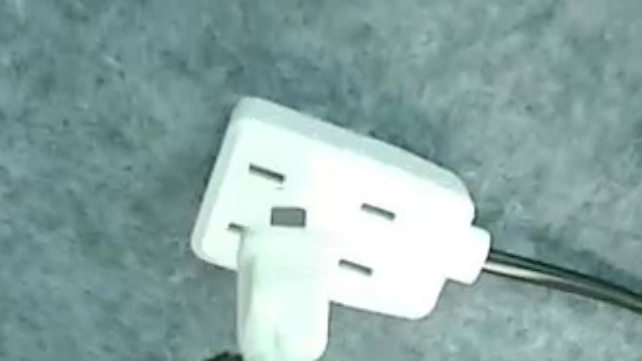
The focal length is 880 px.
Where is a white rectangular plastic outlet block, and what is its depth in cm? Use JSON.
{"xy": [393, 213], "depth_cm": 16.3}
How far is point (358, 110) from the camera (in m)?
0.175
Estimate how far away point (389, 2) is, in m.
0.169
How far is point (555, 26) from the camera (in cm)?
16.9
